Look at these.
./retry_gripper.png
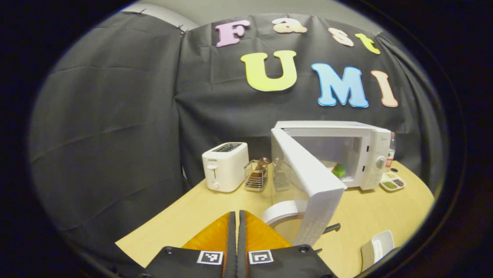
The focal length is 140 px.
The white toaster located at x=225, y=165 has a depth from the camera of 503 millimetres.
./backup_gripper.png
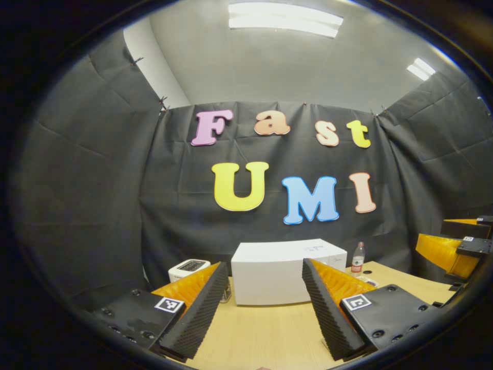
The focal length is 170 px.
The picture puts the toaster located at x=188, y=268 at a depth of 617 millimetres.
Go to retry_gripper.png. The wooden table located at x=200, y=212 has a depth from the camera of 395 millimetres.
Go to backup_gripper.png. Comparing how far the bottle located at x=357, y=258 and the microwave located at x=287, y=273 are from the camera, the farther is the bottle.
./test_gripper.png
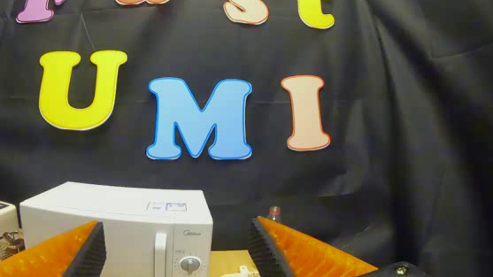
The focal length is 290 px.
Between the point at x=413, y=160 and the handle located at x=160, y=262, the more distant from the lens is the point at x=413, y=160.
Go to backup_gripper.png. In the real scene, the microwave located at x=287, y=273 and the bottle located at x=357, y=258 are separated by 461 millimetres, point to point.
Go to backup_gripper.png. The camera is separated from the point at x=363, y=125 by 1127 millimetres.
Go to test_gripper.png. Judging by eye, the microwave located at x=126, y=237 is 491 millimetres from the camera.
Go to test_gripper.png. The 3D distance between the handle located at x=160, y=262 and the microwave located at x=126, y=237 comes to 88 millimetres.
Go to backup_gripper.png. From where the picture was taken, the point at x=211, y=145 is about 1100 millimetres away.
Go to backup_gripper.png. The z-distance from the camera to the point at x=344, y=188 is 971 millimetres.
